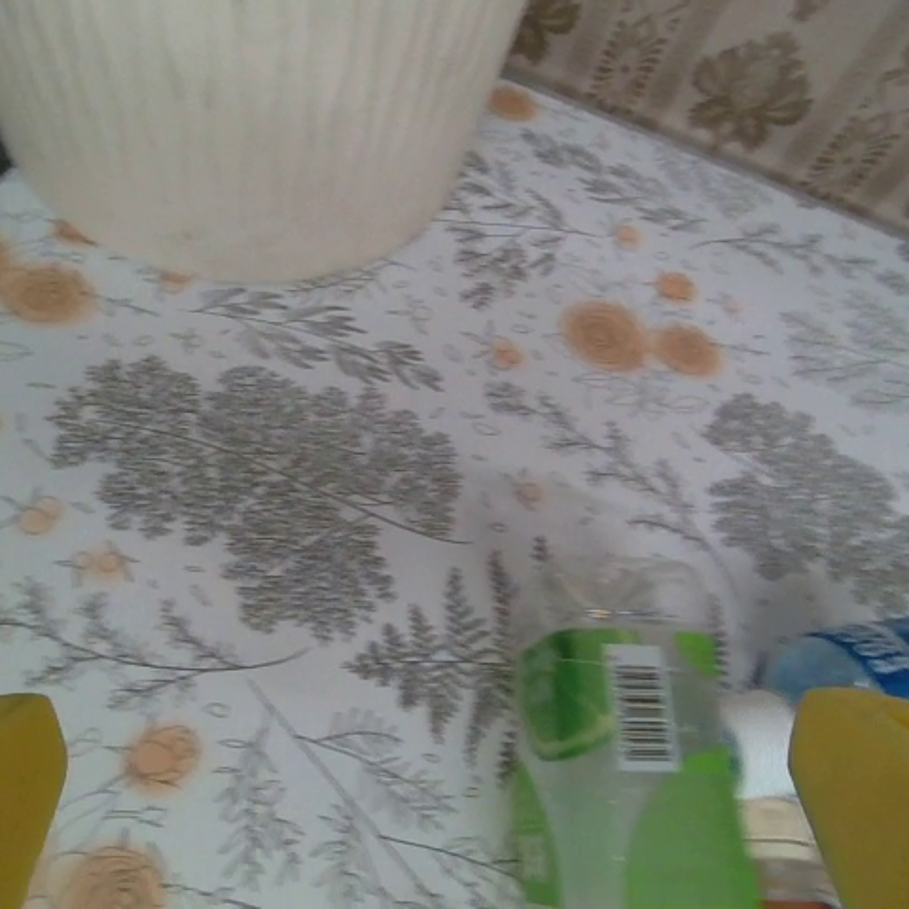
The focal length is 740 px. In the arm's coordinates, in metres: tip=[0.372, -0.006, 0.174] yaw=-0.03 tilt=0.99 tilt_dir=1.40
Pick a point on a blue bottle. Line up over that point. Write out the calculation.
Blue bottle: at (891, 663)
Where the gripper would land: (321, 819)
Offset right in the image: about 0.164 m
Offset up in the image: about 0.039 m
Image right, in the arm's axes = (cos(yaw), sin(yaw)) = (cos(-0.03), sin(-0.03)) = (1.000, -0.030)
Image up, in the arm's axes = (-sin(yaw), cos(yaw)) = (0.030, 1.000)
Move = offset right * image right + offset up * image up = 0.164 * (1.000, -0.030) + 0.039 * (0.030, 1.000) = (0.165, 0.034) m
Target = tip + move = (0.372, -0.006) + (0.165, 0.034) = (0.537, 0.028) m
Length of the move = sqrt(0.165^2 + 0.034^2) = 0.168 m
Lined up before the move (within 0.02 m)? 0.168 >= 0.02, so no
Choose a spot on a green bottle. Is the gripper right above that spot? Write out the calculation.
Green bottle: at (625, 758)
Where the gripper would land: (321, 819)
Offset right in the image: about 0.075 m
Offset up in the image: about 0.011 m
Image right, in the arm's axes = (cos(yaw), sin(yaw)) = (cos(-0.03), sin(-0.03)) = (1.000, -0.030)
Image up, in the arm's axes = (-sin(yaw), cos(yaw)) = (0.030, 1.000)
Move = offset right * image right + offset up * image up = 0.075 * (1.000, -0.030) + 0.011 * (0.030, 1.000) = (0.075, 0.009) m
Target = tip + move = (0.372, -0.006) + (0.075, 0.009) = (0.447, 0.003) m
Length of the move = sqrt(0.075^2 + 0.009^2) = 0.076 m
Lined up (within 0.02 m)? 0.076 >= 0.02, so no
